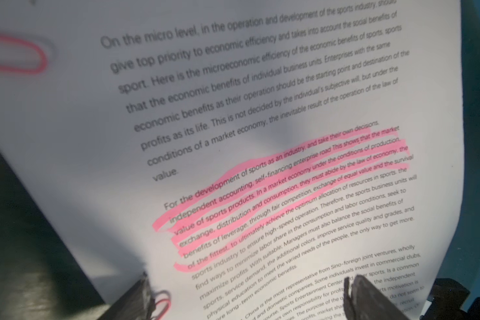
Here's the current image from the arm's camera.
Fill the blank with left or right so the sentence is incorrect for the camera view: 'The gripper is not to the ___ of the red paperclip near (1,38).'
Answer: right
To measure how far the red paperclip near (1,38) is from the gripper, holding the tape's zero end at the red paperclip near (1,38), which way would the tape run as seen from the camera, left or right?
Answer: right
